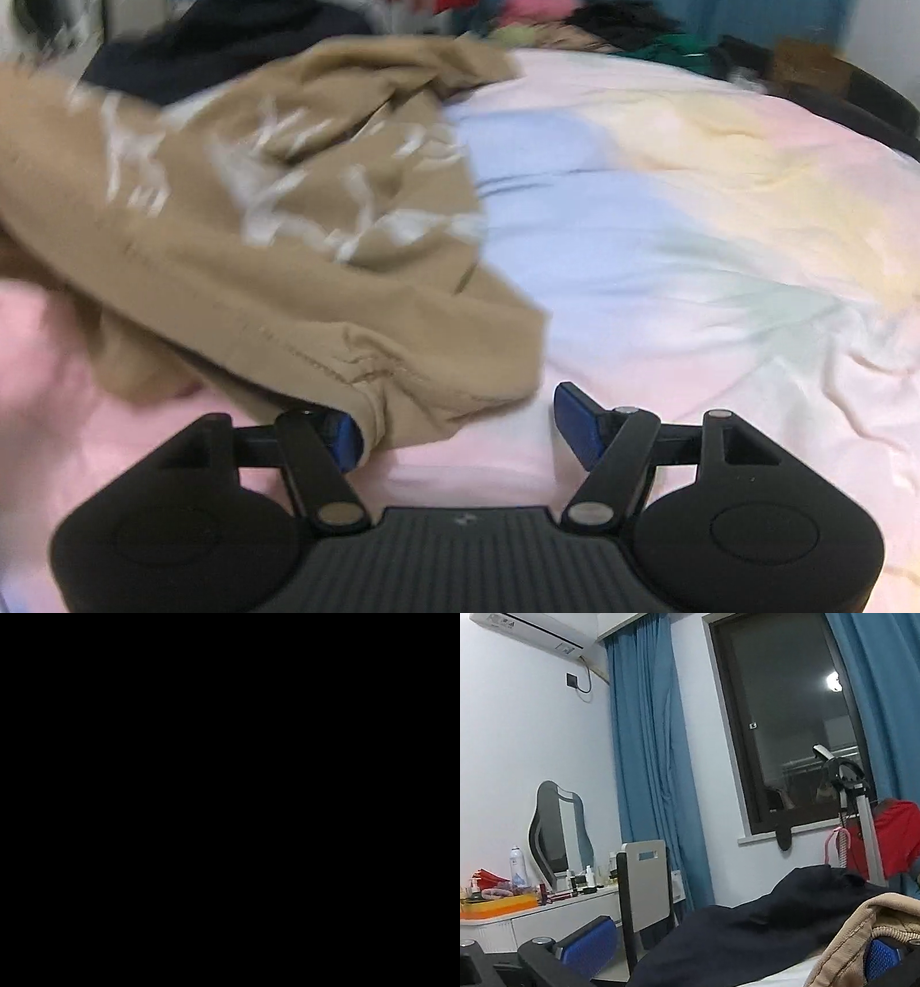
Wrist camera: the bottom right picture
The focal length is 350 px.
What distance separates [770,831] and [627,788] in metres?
1.05

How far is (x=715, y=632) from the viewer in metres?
2.23

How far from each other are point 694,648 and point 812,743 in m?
1.04

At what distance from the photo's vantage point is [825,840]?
1.78 m

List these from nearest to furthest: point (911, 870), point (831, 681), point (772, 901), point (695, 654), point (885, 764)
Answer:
point (772, 901) → point (911, 870) → point (885, 764) → point (831, 681) → point (695, 654)

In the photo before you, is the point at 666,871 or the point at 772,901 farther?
the point at 666,871

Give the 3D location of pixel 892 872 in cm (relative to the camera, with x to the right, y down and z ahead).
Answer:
(78.6, 27.1, 117.3)

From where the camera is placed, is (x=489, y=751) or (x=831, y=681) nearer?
(x=489, y=751)

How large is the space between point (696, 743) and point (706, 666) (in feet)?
1.75

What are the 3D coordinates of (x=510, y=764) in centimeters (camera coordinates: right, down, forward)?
(-91.4, -19.7, 160.3)

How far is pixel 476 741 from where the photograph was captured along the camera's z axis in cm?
141.4

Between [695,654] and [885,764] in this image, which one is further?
[695,654]

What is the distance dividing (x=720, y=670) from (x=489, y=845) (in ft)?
5.58

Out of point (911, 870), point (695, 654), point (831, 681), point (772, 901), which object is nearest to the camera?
point (772, 901)

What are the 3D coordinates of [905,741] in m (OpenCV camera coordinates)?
(1.005, -0.304, 1.409)

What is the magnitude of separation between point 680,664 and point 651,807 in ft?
3.31

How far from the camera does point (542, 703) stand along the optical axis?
1880 mm

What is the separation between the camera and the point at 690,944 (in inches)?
22.71

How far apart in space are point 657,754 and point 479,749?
1195 millimetres

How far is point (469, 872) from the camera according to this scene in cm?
125.8

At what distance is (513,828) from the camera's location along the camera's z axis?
5.114 ft

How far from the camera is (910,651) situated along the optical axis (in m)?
1.40

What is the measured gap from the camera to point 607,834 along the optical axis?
7.463 feet
